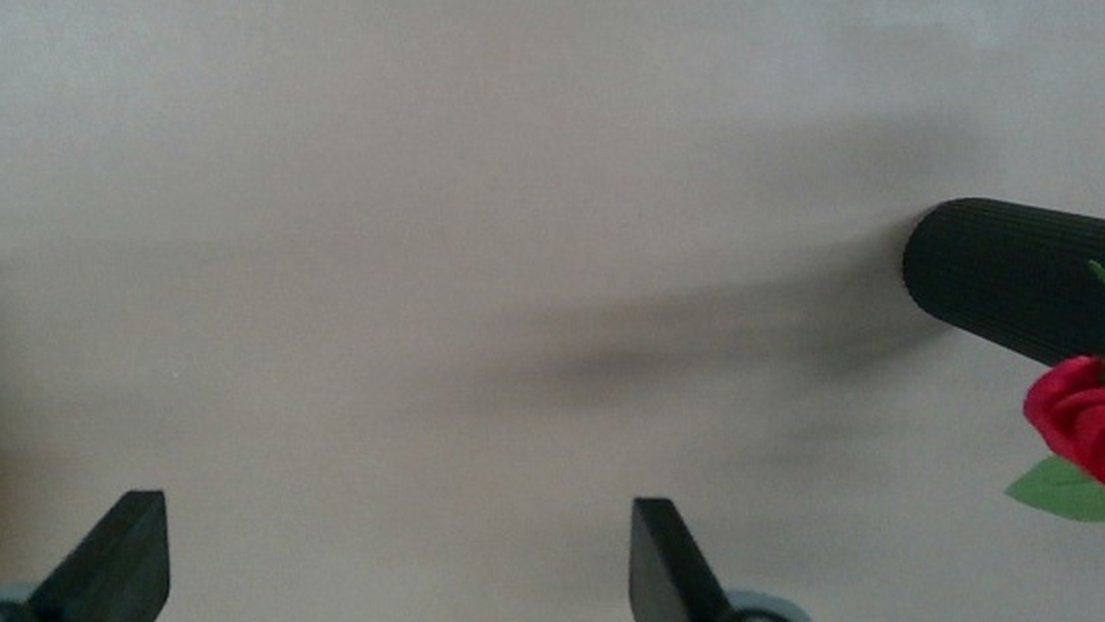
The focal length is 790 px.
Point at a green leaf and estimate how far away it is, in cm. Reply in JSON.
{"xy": [1057, 486], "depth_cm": 42.5}
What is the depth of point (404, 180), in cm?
58.2
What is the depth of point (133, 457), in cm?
61.1
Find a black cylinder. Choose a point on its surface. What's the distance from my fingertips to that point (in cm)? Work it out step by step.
Where the fingertips would meet: pixel (405, 512), depth ≈ 16.4 cm
Black cylinder: pixel (997, 272), depth ≈ 49.5 cm
Ahead = object depth - fingertip depth = 49.5 - 16.4 = 33.1 cm
Right of the fingertips ≈ 35.3 cm
Down from the fingertips ≈ -3.0 cm
Straight-line distance = √(ahead² + right² + down²) = √(33.1² + 35.3² + (-3.0)²) = 48.5 cm
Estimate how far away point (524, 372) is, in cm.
60.5
